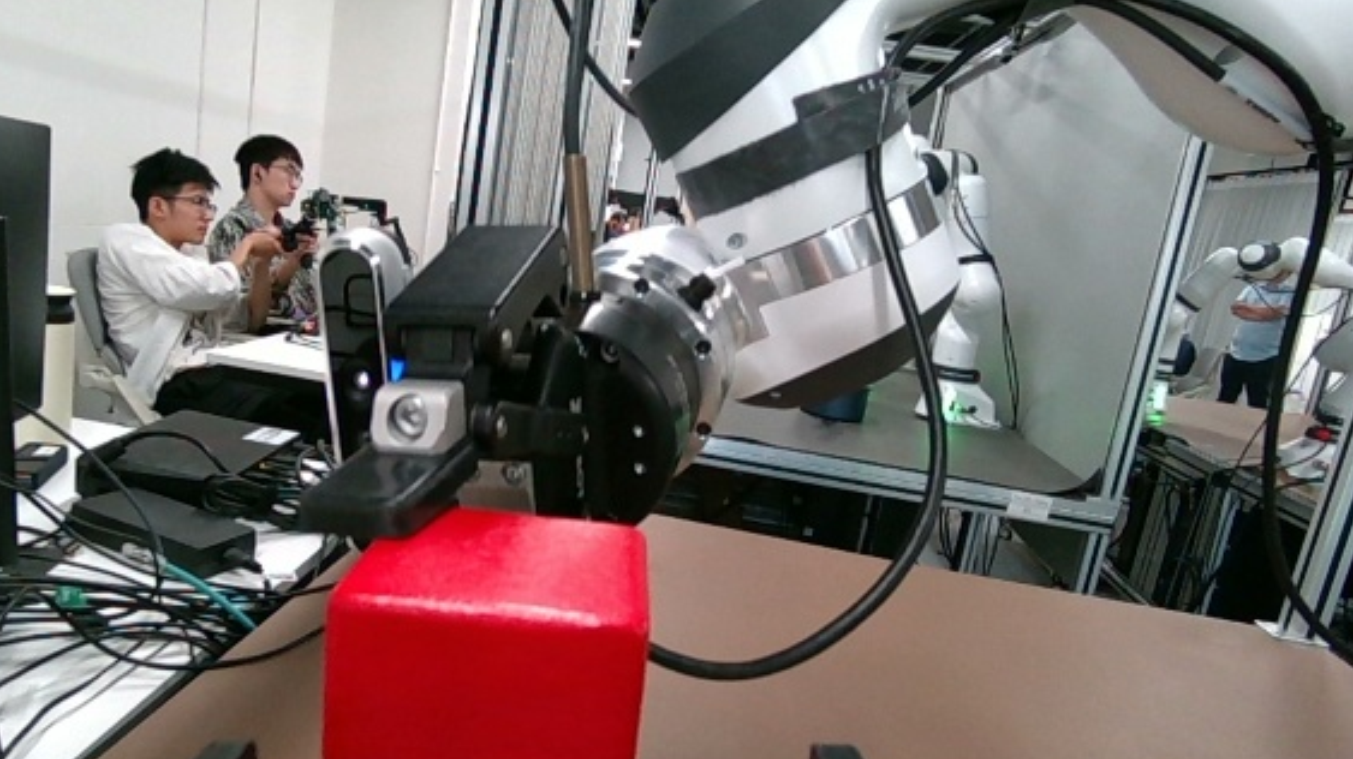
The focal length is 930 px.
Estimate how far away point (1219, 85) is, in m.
0.380
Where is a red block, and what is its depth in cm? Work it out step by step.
Position in the image: (484, 635)
Edges: (325, 680), (638, 715)
Span in the image = sqrt((638 - 325)^2 + (715 - 680)^2) = 315 px
Actual span ≈ 7.1 cm
Depth = focal length * actual span / span in the image = 930 * 7.1 / 315 = 21.0 cm
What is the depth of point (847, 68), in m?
0.356
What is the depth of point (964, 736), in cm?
84.0
